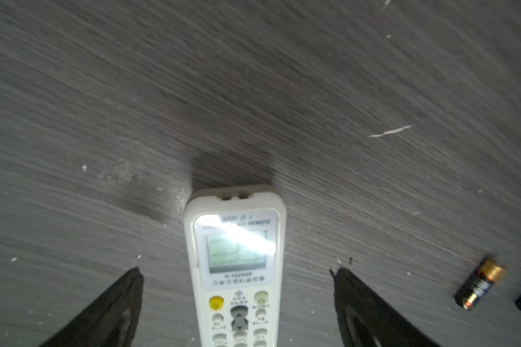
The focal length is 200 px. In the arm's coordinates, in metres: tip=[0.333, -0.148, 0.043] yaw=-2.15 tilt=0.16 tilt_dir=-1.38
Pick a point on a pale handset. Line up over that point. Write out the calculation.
Pale handset: pixel (235, 217)
Going straight down, the gripper lands at: (230, 260)
Error right in the picture: about 0.002 m
Error up in the picture: about 0.025 m
Picture right, in the arm's axes = (cos(yaw), sin(yaw)) = (cos(-2.15), sin(-2.15)) = (-0.547, -0.837)
Picture up, in the arm's axes = (-sin(yaw), cos(yaw)) = (0.837, -0.547)
Move = error right * picture right + error up * picture up = 0.002 * (-0.547, -0.837) + 0.025 * (0.837, -0.547) = (0.020, -0.015) m
New position = tip + move = (0.333, -0.148) + (0.020, -0.015) = (0.353, -0.163) m
Distance to move = sqrt(0.020^2 + (-0.015)^2) = 0.025 m
Lined up before moving (within 0.02 m)? 0.025 >= 0.02, so no
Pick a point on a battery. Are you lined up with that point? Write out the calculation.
Battery: pixel (467, 294)
Going straight down, the gripper lands at: (230, 260)
Error right in the picture: about 0.191 m
Error up in the picture: about -0.067 m
Picture right, in the arm's axes = (cos(yaw), sin(yaw)) = (cos(-2.15), sin(-2.15)) = (-0.547, -0.837)
Picture up, in the arm's axes = (-sin(yaw), cos(yaw)) = (0.837, -0.547)
Move = error right * picture right + error up * picture up = 0.191 * (-0.547, -0.837) + (-0.067) * (0.837, -0.547) = (-0.161, -0.123) m
New position = tip + move = (0.333, -0.148) + (-0.161, -0.123) = (0.172, -0.271) m
Distance to move = sqrt((-0.161)^2 + (-0.123)^2) = 0.203 m
Lined up (within 0.02 m)? 0.203 >= 0.02, so no
